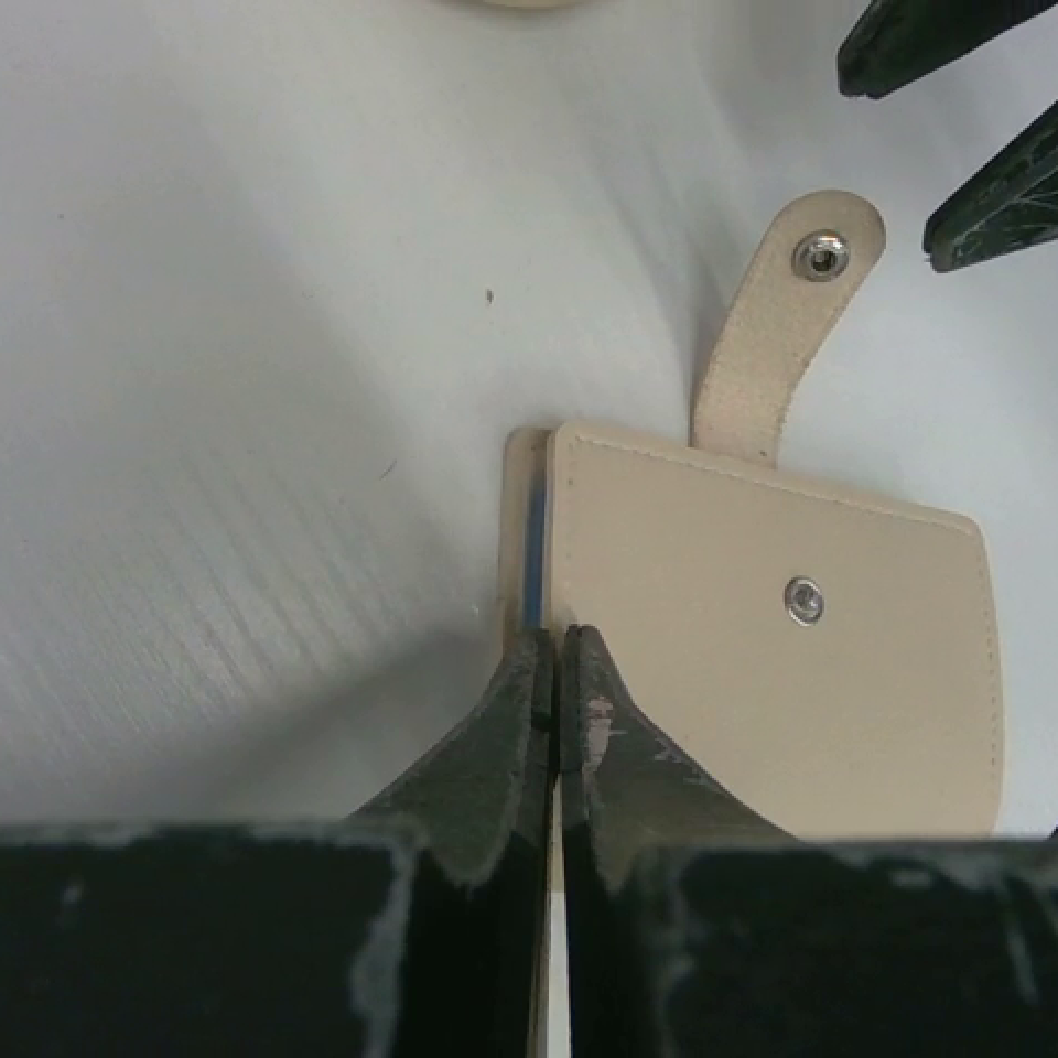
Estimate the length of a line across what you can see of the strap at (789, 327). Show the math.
True span ≈ 1.9 cm
Edge pixels: (735, 300), (821, 344)
Span in the image = √((821 - 735)² + (344 - 300)²) = 97 px
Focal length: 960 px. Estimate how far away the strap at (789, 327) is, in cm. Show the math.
Distance from the camera = focal length × true span / span in the image = 960 × 1.9 / 97 = 18.8 cm
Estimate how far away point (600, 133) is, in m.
0.188
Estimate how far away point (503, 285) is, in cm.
17.1
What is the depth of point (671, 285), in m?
0.191
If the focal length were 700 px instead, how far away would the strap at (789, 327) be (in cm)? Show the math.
Distance from the camera = focal length × true span / span in the image = 700 × 1.9 / 97 = 13.7 cm
